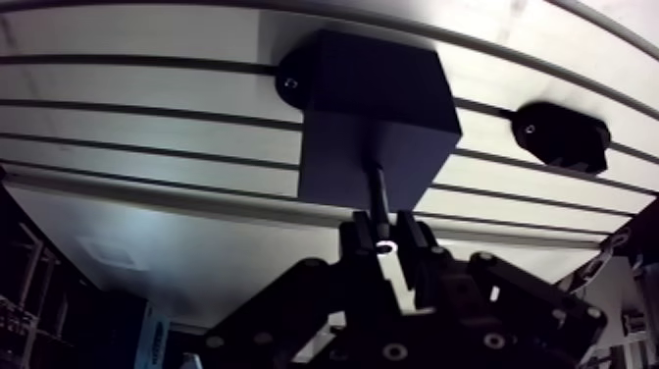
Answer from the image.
Q: Depth of point (487, 206) from the viewer, in cm? Digits only.
A: 35.6
Q: Is it the block located at (373, 87) or point (599, 131) that's farther from the camera?
A: point (599, 131)
Q: Is point (467, 312) nearer the camera than point (416, 149), or is it the reverse?
A: point (467, 312)
